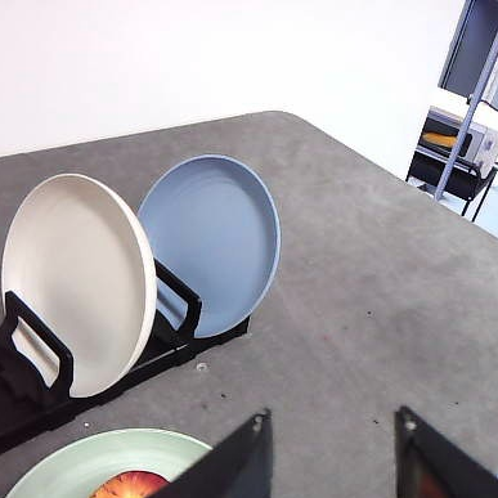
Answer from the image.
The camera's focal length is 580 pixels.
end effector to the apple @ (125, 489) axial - 24.0 cm
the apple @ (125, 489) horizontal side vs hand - left
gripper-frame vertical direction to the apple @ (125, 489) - down
